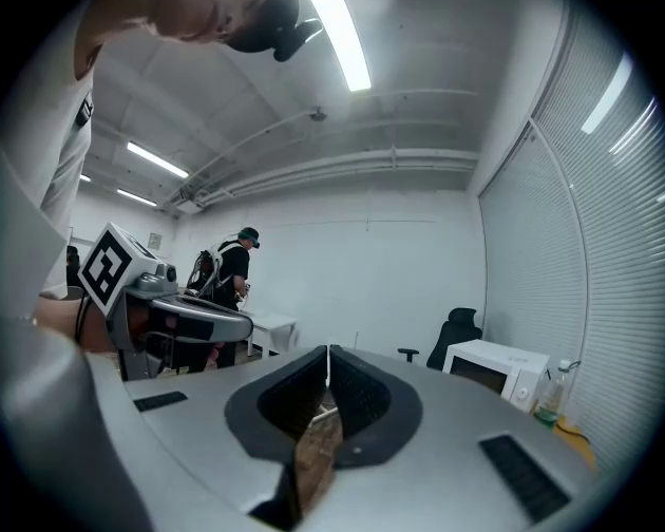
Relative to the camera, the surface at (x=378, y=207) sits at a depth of 204 cm.
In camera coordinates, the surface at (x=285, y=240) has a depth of 245 cm.
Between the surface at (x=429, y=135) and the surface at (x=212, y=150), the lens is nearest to the surface at (x=429, y=135).
